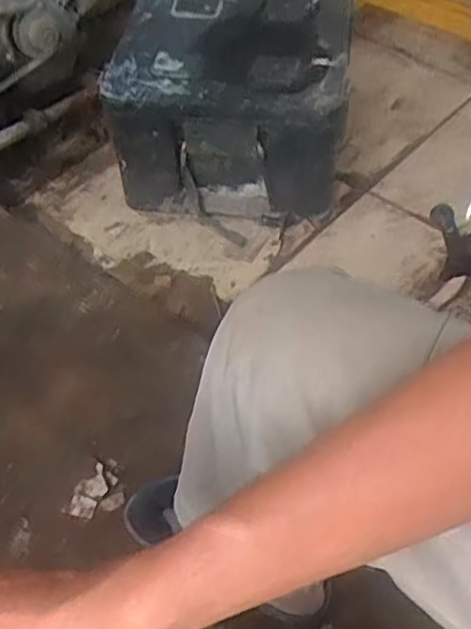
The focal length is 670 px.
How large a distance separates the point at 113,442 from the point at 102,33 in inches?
33.18

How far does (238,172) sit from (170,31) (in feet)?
0.820

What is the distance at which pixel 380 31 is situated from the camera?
4.555 ft

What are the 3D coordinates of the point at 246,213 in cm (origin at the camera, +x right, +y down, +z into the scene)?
(1.9, -16.9, 113.5)

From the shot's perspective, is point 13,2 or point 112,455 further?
point 13,2

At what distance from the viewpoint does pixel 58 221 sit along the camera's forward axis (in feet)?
3.736

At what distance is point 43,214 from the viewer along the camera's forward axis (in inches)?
45.34

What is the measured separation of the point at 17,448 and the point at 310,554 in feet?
2.210

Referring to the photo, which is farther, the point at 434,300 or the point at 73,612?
the point at 434,300

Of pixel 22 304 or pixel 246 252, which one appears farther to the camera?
pixel 246 252

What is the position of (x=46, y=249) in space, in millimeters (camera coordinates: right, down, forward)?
(-298, -102, 1077)

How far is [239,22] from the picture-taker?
3.468ft

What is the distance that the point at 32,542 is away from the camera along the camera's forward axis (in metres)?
0.806

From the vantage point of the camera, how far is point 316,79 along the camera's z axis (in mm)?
986

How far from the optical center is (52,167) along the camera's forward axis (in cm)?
120.2

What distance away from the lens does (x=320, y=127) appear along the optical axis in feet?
3.231

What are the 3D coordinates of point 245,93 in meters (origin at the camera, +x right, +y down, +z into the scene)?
(0.015, -0.318, 0.985)

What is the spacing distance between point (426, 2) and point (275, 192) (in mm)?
454

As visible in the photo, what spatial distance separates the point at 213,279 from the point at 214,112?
0.252m

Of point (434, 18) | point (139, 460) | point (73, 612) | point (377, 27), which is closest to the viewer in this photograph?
point (73, 612)

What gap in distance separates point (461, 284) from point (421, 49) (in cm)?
60.3

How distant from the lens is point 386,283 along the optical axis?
1085 mm

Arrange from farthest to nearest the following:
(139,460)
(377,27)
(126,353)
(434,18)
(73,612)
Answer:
(377,27) → (434,18) → (126,353) → (139,460) → (73,612)
